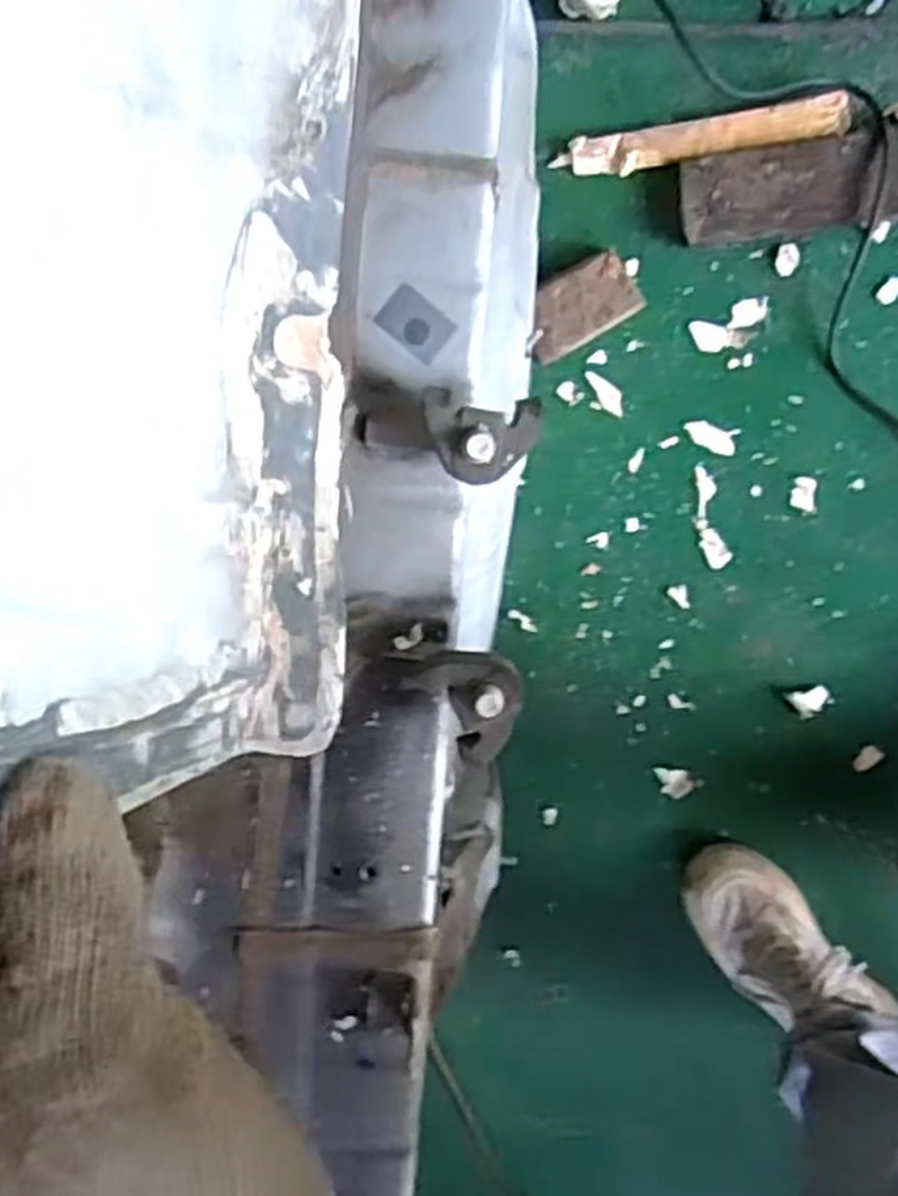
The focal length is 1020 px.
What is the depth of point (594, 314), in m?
0.94
